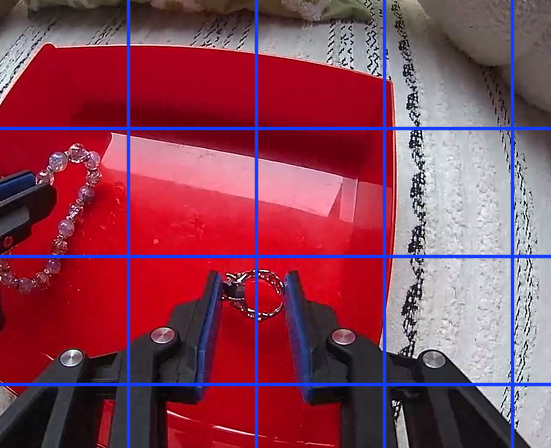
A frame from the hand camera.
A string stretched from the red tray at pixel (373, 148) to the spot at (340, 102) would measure 1.1 inches.
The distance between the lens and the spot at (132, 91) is 6.2 inches.
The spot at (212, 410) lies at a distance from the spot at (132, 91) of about 7.2 inches.
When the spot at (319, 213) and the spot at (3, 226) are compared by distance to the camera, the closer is the spot at (3, 226).
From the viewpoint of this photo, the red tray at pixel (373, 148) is 5.8 inches away.
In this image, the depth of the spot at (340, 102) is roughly 5.6 inches.
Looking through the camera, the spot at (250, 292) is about 5.7 inches away.
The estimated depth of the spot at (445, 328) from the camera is 5.7 inches.
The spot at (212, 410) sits 5.0 inches from the camera.
